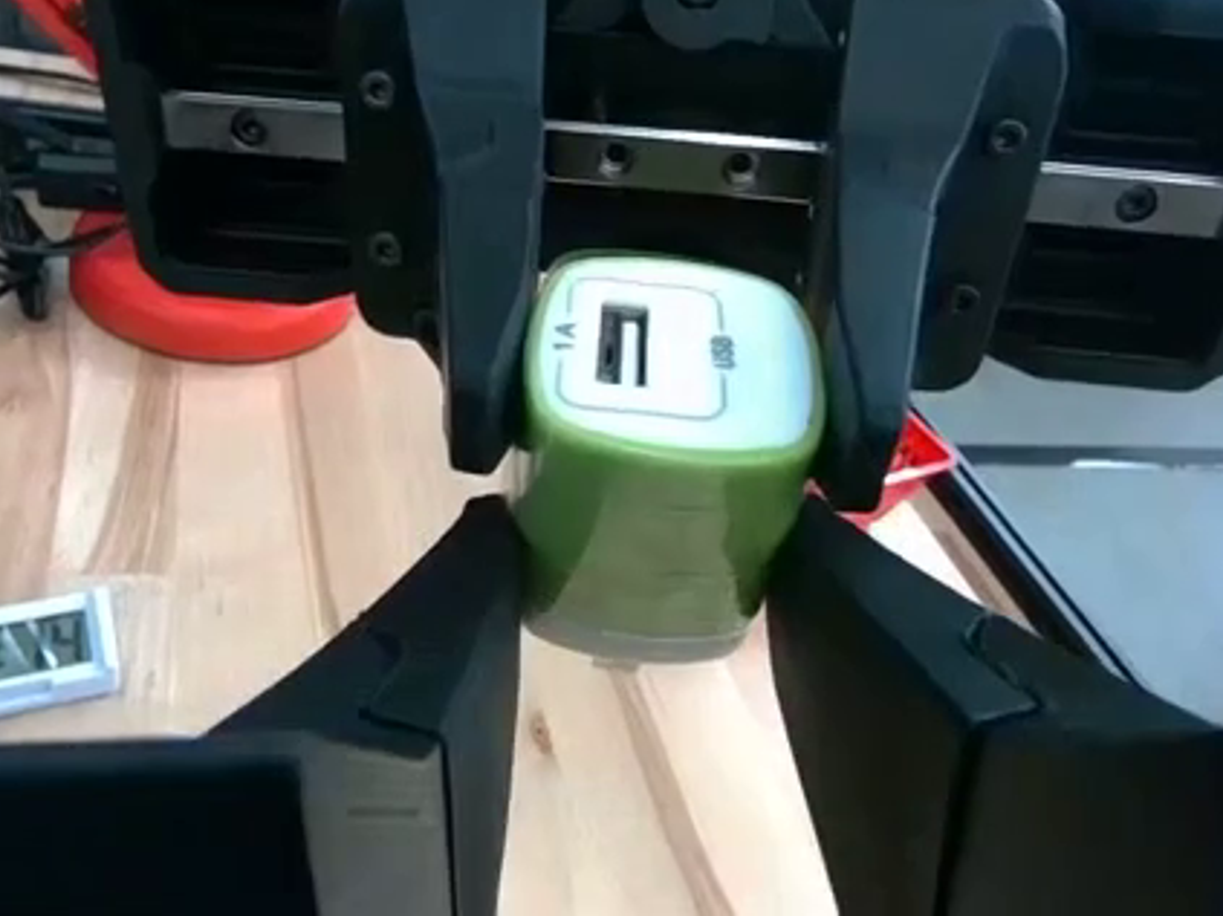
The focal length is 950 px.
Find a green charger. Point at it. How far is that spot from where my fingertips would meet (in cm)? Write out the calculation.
Where the fingertips would meet: pixel (664, 548), depth ~ 10.9 cm
Green charger: pixel (672, 342), depth ~ 8.8 cm
Ahead = object depth - fingertip depth = 8.8 - 10.9 = -2.1 cm
Right of the fingertips ~ -0.1 cm
Down from the fingertips ~ -2.3 cm
Total distance = sqrt(ahead**2 + right**2 + down**2) = sqrt((-2.1)**2 + (-0.1)**2 + (-2.3)**2) = 3.1 cm
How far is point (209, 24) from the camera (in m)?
0.151
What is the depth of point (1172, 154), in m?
0.142
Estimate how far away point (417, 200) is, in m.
0.140
